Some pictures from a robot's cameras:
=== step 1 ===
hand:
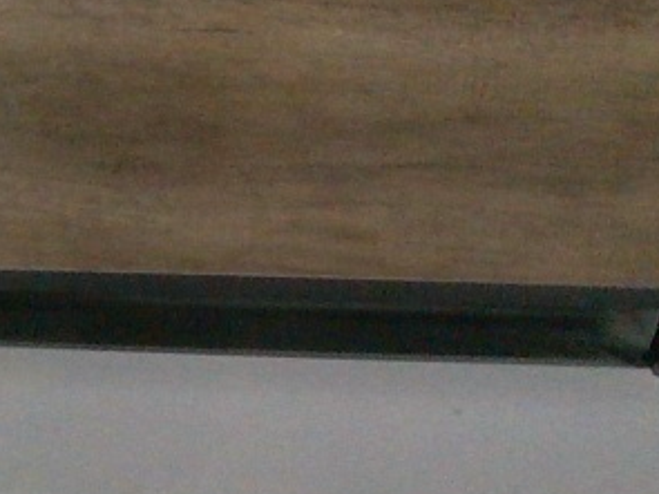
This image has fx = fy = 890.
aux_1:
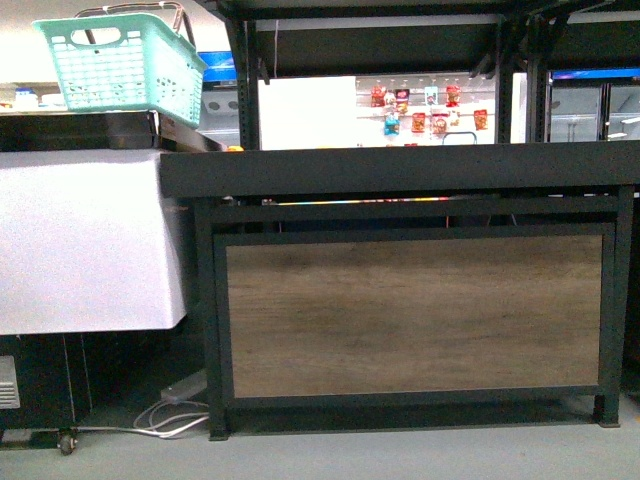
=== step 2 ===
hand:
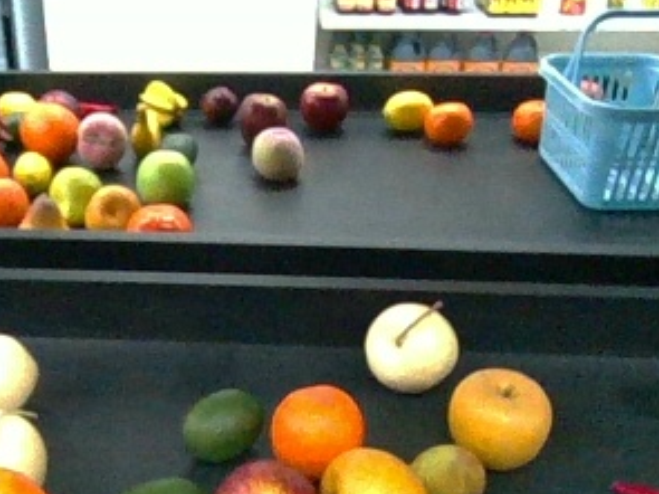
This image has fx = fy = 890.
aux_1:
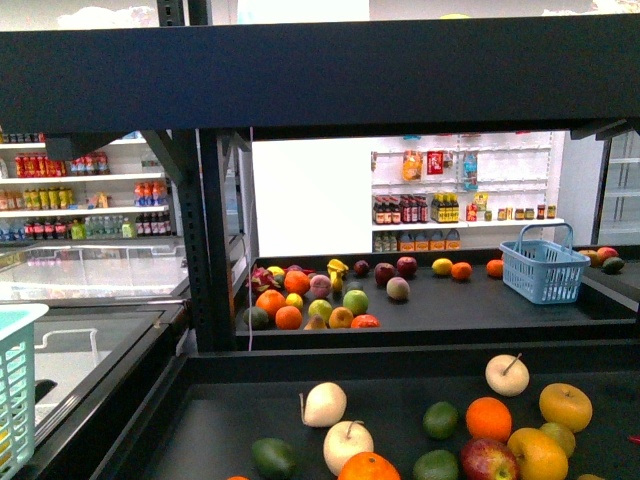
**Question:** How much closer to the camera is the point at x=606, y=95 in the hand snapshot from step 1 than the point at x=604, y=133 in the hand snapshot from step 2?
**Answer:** 14.9 inches

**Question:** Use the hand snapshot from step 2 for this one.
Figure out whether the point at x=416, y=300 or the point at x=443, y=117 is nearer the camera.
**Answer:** the point at x=416, y=300

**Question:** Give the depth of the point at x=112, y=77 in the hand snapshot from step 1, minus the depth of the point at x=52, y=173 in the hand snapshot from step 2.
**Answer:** -19.5 inches

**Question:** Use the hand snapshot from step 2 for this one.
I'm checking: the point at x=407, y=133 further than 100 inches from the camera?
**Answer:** no

